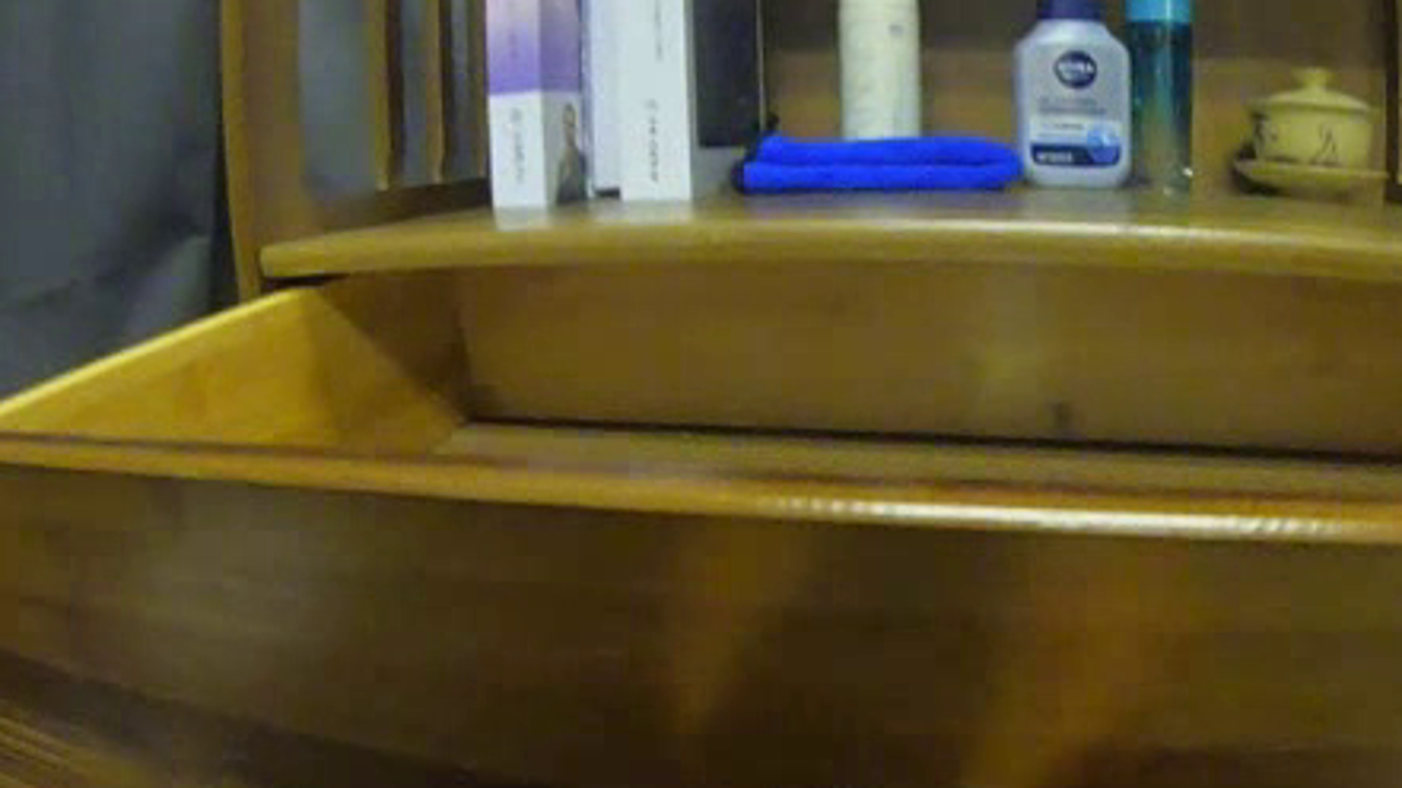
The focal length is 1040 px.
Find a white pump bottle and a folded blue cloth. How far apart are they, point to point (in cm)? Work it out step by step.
White pump bottle: pixel (882, 27), depth ≈ 50.9 cm
Folded blue cloth: pixel (882, 163), depth ≈ 48.5 cm
Difference across the image ≈ 10.4 cm
Depth difference = 50.9 − 48.5 = 2.4 cm
Straight-line distance = √(difference across the image² + depth difference²) = √(10.4² + 2.4²) = 10.7 cm
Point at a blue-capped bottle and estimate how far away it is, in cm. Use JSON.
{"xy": [1069, 87], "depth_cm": 49.9}
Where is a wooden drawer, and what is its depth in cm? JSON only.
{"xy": [971, 681], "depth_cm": 13.5}
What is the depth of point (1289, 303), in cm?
39.1
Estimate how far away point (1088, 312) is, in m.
0.41
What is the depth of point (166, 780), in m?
0.19
